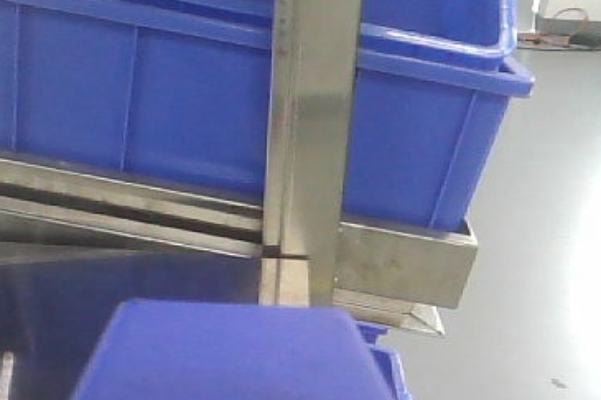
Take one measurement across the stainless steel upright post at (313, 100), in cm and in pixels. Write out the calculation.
True span ≈ 6.4 cm
Opposite edges: (270, 98), (351, 103)
Span in pixels = √((351 − 270)² + (103 − 98)²) = 81 px
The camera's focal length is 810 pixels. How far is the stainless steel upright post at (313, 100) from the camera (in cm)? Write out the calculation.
Distance from the camera = focal length × true span ÷ span in pixels = 810 × 6.4 ÷ 81 = 64.0 cm
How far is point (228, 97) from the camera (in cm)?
71.2
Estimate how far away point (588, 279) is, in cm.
216.2
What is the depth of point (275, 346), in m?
0.11
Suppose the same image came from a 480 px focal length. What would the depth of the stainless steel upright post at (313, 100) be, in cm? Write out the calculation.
Distance from the camera = focal length × true span ÷ span in pixels = 480 × 6.4 ÷ 81 = 37.9 cm
